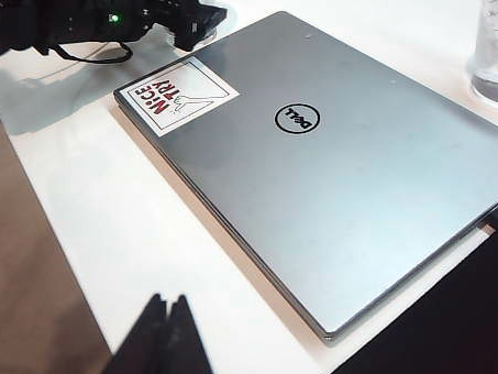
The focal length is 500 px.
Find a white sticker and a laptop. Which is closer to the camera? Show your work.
White sticker: pixel (169, 98), depth ~ 50.3 cm
Laptop: pixel (338, 167), depth ~ 40.7 cm
Compare the depths: 40.7 < 50.3
Closer to the camera: laptop
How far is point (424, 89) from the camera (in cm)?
46.2
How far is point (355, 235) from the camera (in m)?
0.359
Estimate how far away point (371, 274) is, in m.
0.336
